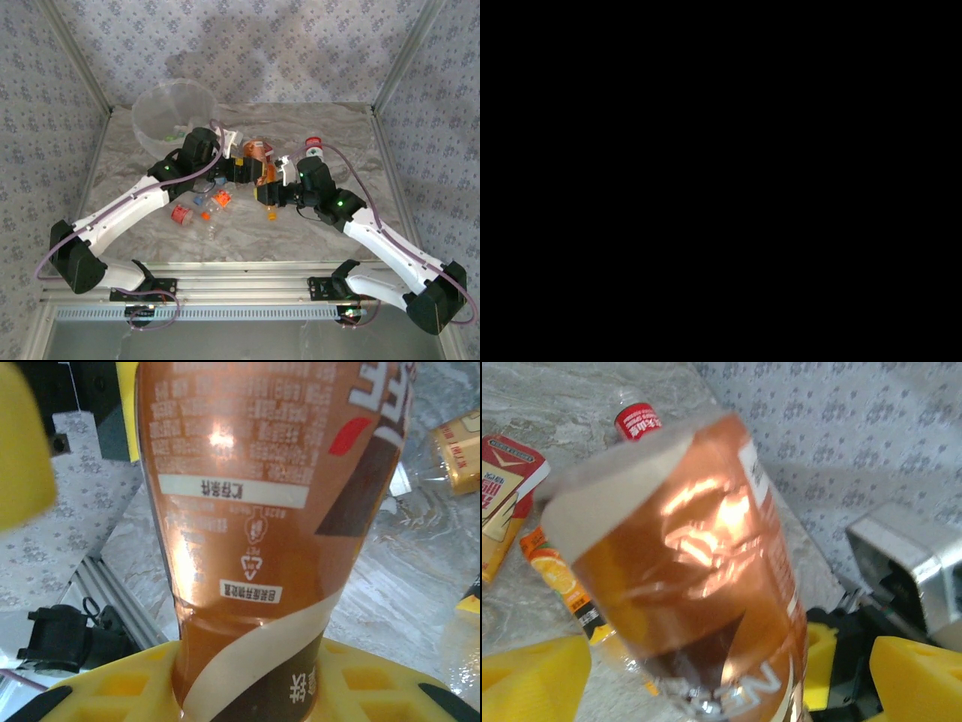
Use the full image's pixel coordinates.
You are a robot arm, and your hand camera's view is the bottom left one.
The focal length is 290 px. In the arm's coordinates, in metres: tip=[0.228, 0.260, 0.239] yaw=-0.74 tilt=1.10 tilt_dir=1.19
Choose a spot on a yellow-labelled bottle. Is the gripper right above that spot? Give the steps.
Yellow-labelled bottle: at (457, 452)
Going straight down, the gripper lands at: (394, 689)
Error right in the picture: about 0.105 m
Error up in the picture: about 0.159 m
Picture right, in the arm's axes = (cos(yaw), sin(yaw)) = (cos(-0.74), sin(-0.74)) = (0.738, -0.674)
Picture up, in the arm's axes = (-sin(yaw), cos(yaw)) = (0.674, 0.738)
Move = error right * picture right + error up * picture up = 0.105 * (0.738, -0.674) + 0.159 * (0.674, 0.738) = (0.185, 0.047) m
Target = tip + move = (0.228, 0.260) + (0.185, 0.047) = (0.413, 0.307) m
Length of the move = sqrt(0.185^2 + 0.047^2) = 0.191 m
Lined up (within 0.02 m)? 0.191 >= 0.02, so no
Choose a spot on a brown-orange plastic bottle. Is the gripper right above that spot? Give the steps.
Brown-orange plastic bottle: at (263, 512)
Going straight down, the gripper lands at: (394, 689)
Error right in the picture: about 0.036 m, after correcting for the viewing angle (in raw pixels, the point is left of the landing spot)
Error up in the picture: about 0.013 m
Picture right, in the arm's axes = (cos(yaw), sin(yaw)) = (cos(-0.74), sin(-0.74)) = (0.738, -0.674)
Picture up, in the arm's axes = (-sin(yaw), cos(yaw)) = (0.674, 0.738)
Move = error right * picture right + error up * picture up = 0.036 * (0.738, -0.674) + 0.013 * (0.674, 0.738) = (0.035, -0.015) m
Target = tip + move = (0.228, 0.260) + (0.035, -0.015) = (0.263, 0.245) m
Length of the move = sqrt(0.035^2 + (-0.015)^2) = 0.038 m
Lined up (within 0.02 m)? 0.038 >= 0.02, so no
